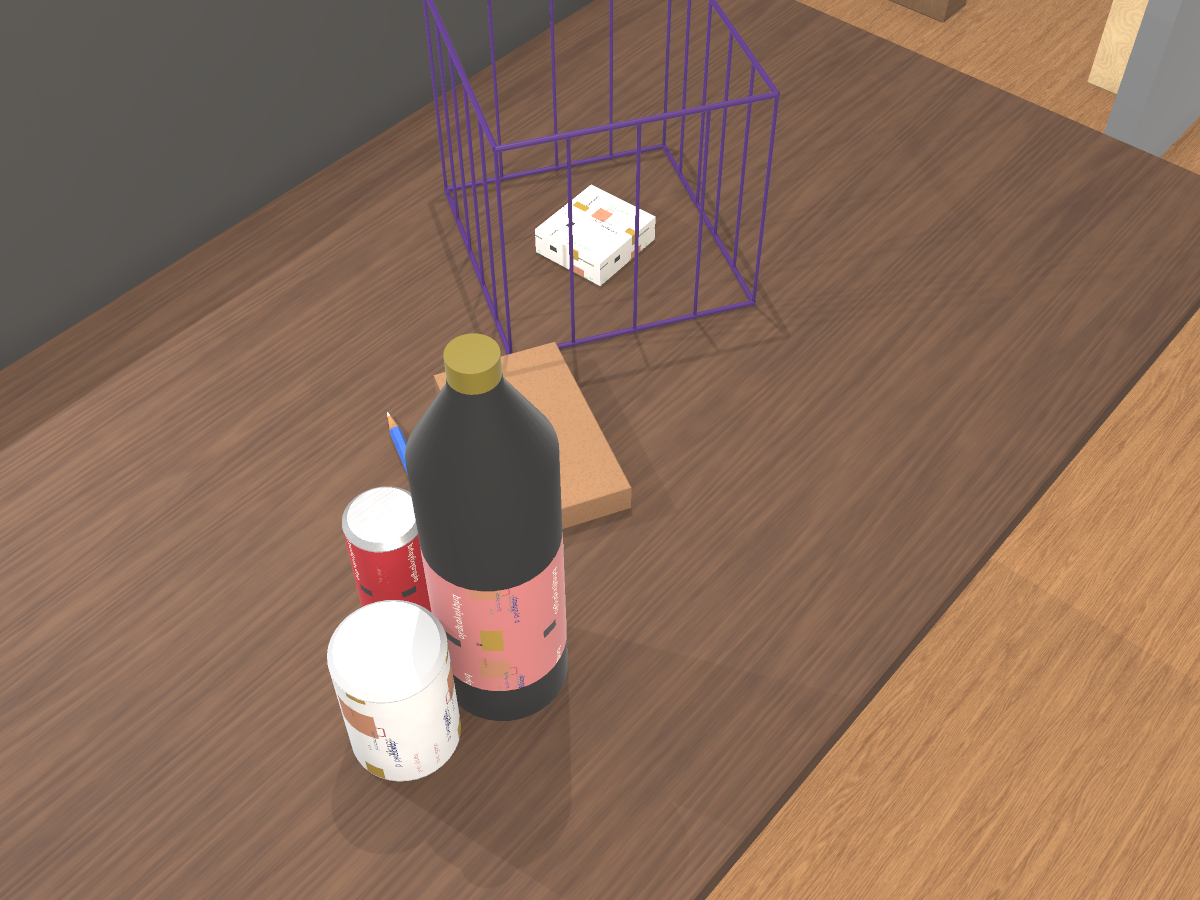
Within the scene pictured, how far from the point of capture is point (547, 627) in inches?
33.61

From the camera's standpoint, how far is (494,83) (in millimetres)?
1210

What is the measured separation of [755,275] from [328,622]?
46.7 cm

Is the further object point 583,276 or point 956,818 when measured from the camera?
point 956,818

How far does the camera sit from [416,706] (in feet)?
2.682

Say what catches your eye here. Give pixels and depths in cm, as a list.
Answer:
- can (395,689): 80.5 cm
- bottle (491,534): 75.4 cm

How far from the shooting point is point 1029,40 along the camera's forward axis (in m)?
3.102

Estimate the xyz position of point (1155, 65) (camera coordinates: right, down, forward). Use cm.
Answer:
(100.8, -69.8, 243.5)

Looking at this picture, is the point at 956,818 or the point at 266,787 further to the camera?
the point at 956,818

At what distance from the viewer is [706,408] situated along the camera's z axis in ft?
3.611

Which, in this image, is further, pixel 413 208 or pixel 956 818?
pixel 956 818

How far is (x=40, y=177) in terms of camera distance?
1065 millimetres

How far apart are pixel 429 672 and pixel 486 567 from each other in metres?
0.084

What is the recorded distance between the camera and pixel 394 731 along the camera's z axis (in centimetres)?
83.0

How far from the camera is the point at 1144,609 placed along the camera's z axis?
2080 millimetres

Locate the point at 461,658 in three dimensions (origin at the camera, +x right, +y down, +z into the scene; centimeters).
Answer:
(-8.9, 13.4, 86.5)

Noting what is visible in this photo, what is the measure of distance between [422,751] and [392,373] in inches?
14.85

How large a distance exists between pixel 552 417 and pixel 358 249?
11.68 inches
